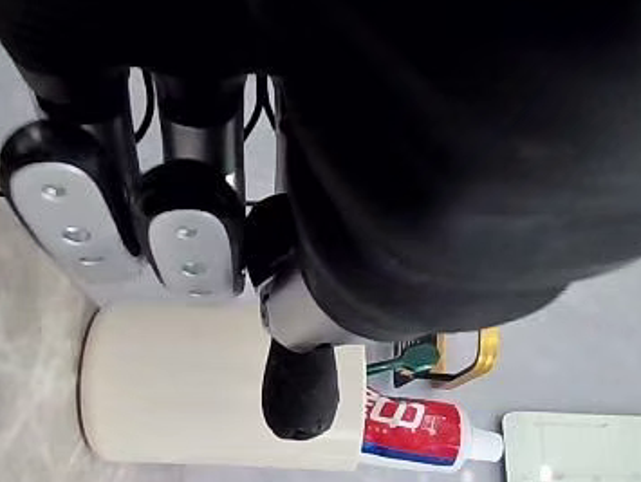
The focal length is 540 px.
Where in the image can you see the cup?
[179, 412]

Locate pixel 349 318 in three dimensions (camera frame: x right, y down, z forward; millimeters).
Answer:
(5, 14, 96)

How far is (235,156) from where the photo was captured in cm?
11.9

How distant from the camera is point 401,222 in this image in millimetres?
67

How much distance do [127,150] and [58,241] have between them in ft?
0.08

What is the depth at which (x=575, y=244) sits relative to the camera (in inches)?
2.71

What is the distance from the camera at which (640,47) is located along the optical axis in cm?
5.0

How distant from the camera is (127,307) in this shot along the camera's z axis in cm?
28.5

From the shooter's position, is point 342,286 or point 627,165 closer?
point 627,165

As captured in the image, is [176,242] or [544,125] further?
[176,242]

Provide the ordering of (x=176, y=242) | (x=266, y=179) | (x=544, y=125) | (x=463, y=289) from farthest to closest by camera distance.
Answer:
(x=266, y=179) > (x=176, y=242) > (x=463, y=289) > (x=544, y=125)

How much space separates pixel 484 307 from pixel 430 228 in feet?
0.08

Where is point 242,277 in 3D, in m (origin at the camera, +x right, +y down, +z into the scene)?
(-0.017, 0.008, 0.120)

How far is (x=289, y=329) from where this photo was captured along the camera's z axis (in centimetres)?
11.2

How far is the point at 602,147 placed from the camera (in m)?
0.06

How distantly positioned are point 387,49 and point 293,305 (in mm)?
60

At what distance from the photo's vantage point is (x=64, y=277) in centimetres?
24.1

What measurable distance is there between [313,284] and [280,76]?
4.0cm
